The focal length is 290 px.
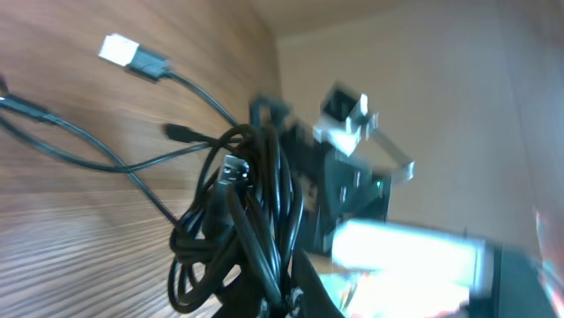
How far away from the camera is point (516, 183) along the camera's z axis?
760 mm

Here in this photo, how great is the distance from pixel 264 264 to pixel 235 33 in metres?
0.638

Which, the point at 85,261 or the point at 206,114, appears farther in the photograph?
the point at 206,114

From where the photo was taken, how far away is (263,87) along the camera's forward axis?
76.1 cm

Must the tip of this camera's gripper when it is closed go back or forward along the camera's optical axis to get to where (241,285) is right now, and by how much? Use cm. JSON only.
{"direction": "back", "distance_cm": 2.9}

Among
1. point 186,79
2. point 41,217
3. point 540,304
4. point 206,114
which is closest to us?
point 41,217

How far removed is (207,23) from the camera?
51.1 cm

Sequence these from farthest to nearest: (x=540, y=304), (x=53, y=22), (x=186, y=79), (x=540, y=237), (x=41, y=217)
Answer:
(x=540, y=237)
(x=186, y=79)
(x=540, y=304)
(x=53, y=22)
(x=41, y=217)

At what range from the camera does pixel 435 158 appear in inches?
32.15

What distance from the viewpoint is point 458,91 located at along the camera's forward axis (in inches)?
31.52

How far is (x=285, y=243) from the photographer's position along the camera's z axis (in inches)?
3.53

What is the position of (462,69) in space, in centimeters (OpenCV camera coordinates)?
(50.7, -25.5, 79.9)

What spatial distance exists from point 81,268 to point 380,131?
792mm

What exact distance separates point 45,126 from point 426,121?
0.854m

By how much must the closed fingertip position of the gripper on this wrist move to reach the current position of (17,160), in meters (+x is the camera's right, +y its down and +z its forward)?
(-0.197, -0.033, 0.116)

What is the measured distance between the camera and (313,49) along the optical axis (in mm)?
916

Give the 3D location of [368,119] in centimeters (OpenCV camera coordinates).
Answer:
(10.1, -4.7, 33.6)

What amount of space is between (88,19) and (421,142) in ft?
2.671

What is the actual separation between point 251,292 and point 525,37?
1.019m

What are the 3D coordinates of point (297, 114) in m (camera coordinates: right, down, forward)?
(0.048, -0.147, 0.929)

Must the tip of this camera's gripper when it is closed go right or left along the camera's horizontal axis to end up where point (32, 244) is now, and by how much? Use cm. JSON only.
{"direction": "left", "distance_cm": 18.8}

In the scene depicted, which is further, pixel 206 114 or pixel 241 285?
pixel 206 114

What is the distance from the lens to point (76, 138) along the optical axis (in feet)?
0.840

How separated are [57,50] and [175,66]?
170 millimetres

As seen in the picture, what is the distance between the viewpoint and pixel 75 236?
0.245m

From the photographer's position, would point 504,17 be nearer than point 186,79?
No

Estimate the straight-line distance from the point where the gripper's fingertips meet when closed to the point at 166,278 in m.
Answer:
0.304
